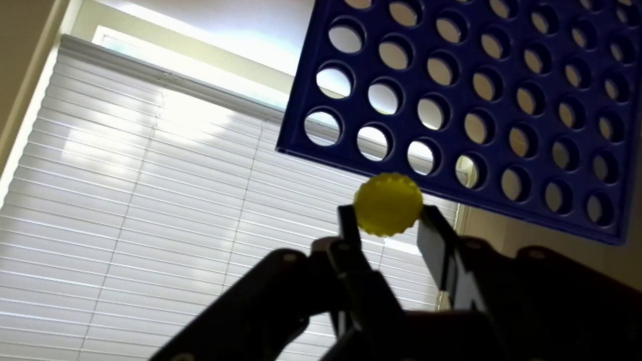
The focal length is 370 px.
1. the yellow disc located at (388, 201) how wide
(Unit: centimetres) Just the number.
3.0
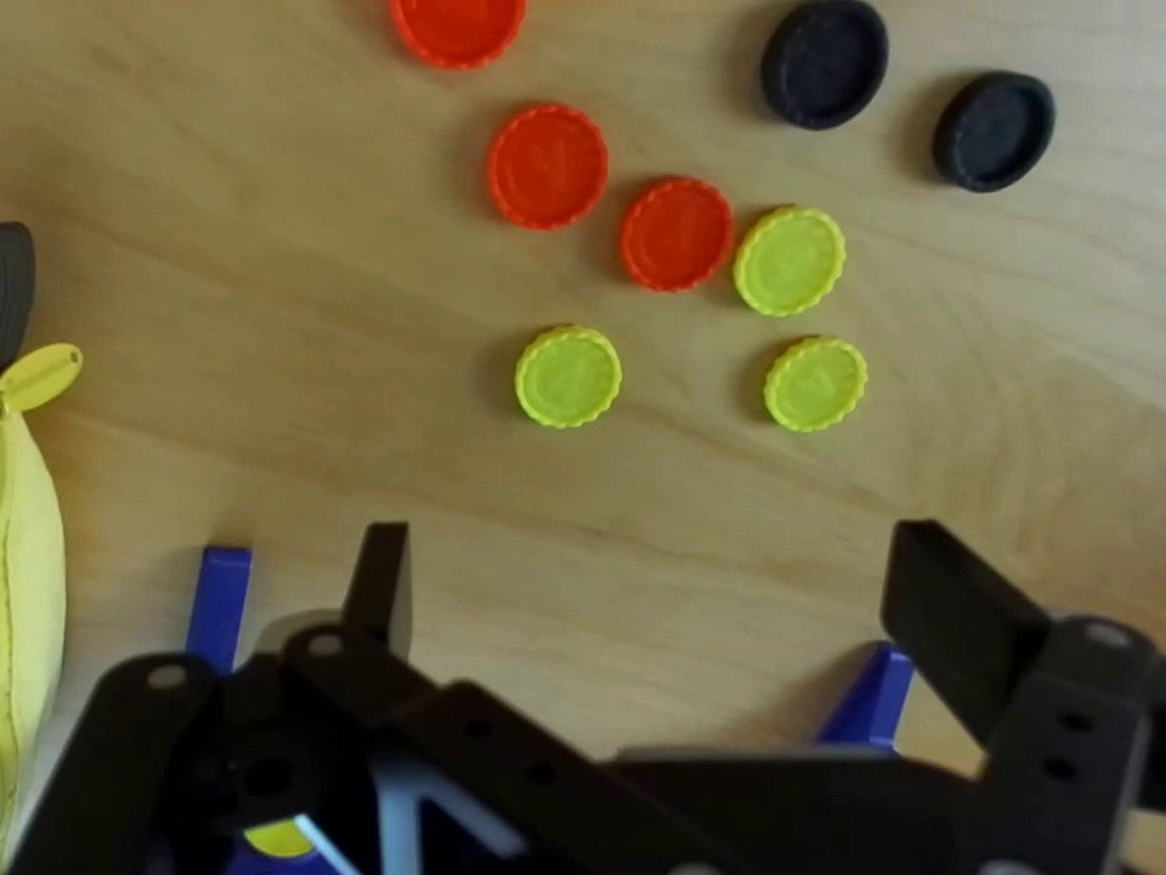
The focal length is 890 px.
2. the red disc located at (548, 162) how wide
(Unit: centimetres) Just the number.
3.1
